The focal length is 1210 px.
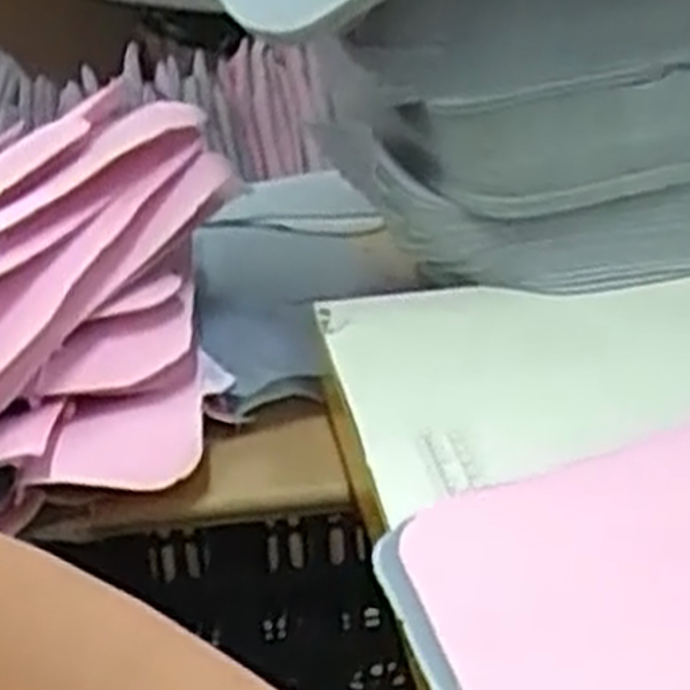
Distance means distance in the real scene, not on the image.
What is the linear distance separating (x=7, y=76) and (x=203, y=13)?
26.1cm

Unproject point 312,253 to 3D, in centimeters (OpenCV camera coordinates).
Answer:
(-2.4, -7.1, 96.1)

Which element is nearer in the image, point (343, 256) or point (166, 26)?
point (343, 256)

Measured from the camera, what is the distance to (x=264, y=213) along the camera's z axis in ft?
3.17

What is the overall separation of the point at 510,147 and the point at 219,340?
0.20 metres

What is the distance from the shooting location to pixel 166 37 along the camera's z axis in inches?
69.59

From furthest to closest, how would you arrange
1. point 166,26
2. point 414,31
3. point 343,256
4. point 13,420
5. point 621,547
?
point 166,26 > point 343,256 > point 414,31 > point 13,420 > point 621,547

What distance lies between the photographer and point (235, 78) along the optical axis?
1.58 meters

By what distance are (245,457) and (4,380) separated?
12.2 centimetres

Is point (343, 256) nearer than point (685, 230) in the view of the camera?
No

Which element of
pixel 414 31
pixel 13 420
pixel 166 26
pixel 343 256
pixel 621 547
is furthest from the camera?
pixel 166 26

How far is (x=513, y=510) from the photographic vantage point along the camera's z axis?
1.431 ft

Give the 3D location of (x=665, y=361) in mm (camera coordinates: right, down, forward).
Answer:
(175, 8, 651)

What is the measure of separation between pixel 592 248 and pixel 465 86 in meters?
0.11

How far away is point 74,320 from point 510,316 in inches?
8.94

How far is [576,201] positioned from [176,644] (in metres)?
0.42

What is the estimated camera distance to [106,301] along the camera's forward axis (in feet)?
2.13

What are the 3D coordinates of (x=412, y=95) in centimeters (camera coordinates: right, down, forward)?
(3.7, -13.2, 65.7)

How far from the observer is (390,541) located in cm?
41.8

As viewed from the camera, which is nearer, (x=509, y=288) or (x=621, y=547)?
(x=621, y=547)

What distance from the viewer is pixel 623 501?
41.9cm

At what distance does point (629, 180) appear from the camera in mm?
638

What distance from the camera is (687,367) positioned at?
0.65 m
